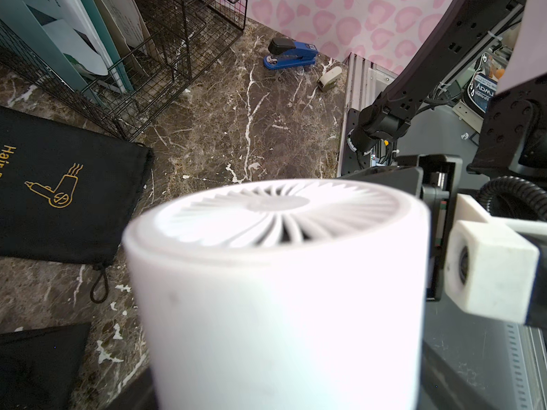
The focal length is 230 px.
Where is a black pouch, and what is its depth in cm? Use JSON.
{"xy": [57, 178], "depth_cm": 37.1}
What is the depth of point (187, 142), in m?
0.460
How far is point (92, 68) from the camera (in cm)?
34.6
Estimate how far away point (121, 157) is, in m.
0.401
